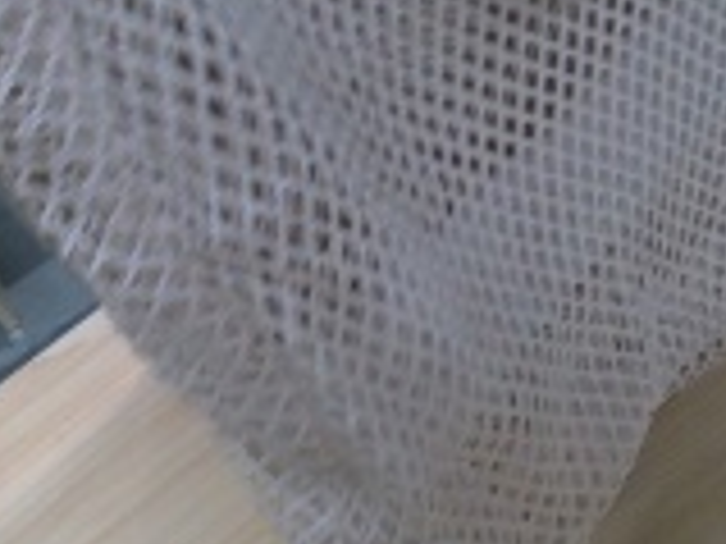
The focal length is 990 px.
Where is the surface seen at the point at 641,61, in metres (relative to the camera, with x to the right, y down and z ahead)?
(0.060, -0.046, 0.223)

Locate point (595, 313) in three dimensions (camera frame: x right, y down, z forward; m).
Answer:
(0.053, 0.009, 0.235)

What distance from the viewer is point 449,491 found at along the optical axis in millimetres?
213

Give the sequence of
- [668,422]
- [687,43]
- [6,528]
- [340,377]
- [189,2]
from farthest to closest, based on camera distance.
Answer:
1. [6,528]
2. [668,422]
3. [687,43]
4. [340,377]
5. [189,2]

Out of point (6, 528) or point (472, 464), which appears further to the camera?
point (6, 528)

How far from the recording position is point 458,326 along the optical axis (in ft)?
0.67

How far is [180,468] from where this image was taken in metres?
0.40

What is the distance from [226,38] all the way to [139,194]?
0.096ft

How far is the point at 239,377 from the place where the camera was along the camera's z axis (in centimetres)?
17.7

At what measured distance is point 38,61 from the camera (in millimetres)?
149

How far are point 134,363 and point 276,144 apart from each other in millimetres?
314

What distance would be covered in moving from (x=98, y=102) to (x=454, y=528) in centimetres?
12.0

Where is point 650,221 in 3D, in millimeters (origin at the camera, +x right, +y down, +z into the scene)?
(66, -12, 238)

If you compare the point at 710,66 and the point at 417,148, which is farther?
the point at 710,66

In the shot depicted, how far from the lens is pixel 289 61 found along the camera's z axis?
17.2 cm

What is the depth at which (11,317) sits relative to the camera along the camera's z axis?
1593 mm

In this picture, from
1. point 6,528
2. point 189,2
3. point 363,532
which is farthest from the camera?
point 6,528

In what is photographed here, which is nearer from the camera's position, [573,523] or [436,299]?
[436,299]

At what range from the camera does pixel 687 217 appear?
0.24 meters

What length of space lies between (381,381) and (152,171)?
0.06 meters

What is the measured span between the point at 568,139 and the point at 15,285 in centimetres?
155.4

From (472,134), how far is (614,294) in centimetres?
5.9

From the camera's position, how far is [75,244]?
0.520 feet
